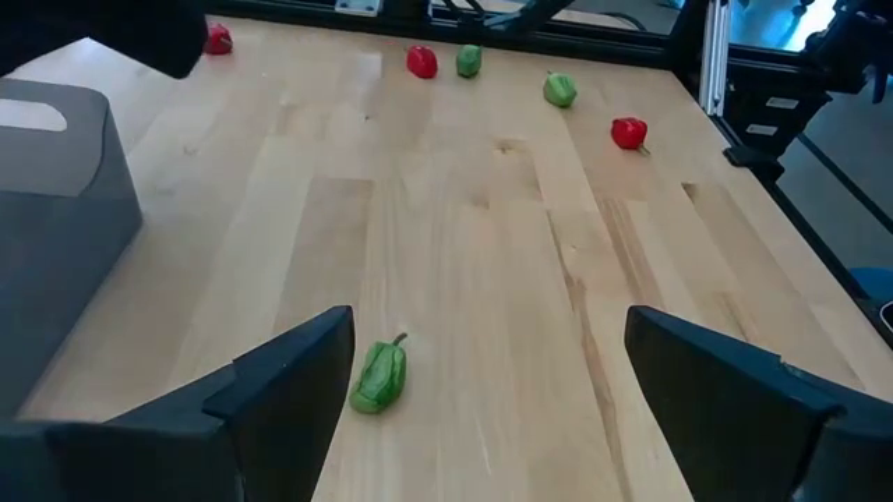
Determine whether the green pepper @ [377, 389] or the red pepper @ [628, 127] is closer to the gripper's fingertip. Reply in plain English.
Measured against the green pepper @ [377, 389] and the red pepper @ [628, 127], the gripper tips sit closer to the green pepper.
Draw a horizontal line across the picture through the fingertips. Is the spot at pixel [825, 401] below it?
Yes.
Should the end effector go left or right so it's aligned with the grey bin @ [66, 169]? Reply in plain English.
From the hand's current position, the grey bin @ [66, 169] is to the left.
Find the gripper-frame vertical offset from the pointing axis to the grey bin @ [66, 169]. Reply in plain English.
The vertical component of the grey bin @ [66, 169]'s offset from the gripper axis, in the wrist image, is 0.9 cm up.
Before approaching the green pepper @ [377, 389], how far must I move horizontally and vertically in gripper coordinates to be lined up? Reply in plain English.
To center the green pepper @ [377, 389] on the tool axis, the gripper moves 4.7 cm left and 8.5 cm down.
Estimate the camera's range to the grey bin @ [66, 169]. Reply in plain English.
The estimated depth of the grey bin @ [66, 169] from the camera is 28.8 cm.
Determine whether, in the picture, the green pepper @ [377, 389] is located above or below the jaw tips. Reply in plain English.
In the picture, the green pepper @ [377, 389] is below the jaw tips.
